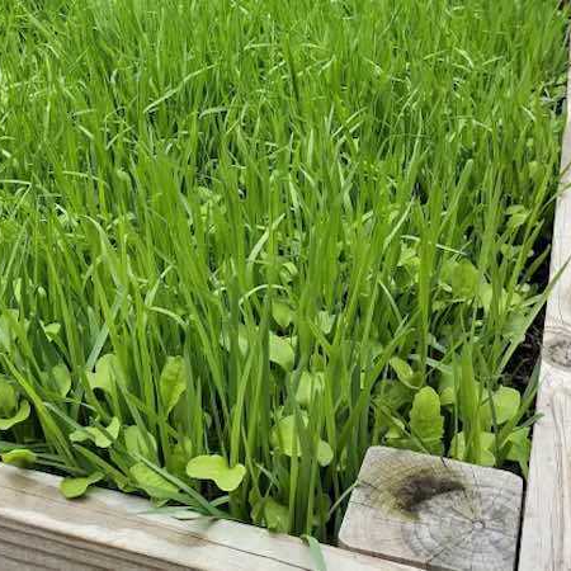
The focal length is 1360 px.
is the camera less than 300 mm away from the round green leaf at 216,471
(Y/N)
N.
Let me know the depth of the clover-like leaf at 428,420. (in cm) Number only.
72.2
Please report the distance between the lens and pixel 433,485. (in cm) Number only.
65.2
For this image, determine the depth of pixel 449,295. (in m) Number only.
0.856
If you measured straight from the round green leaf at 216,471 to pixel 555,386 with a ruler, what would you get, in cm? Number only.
20.1
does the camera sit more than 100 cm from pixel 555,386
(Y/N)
N.
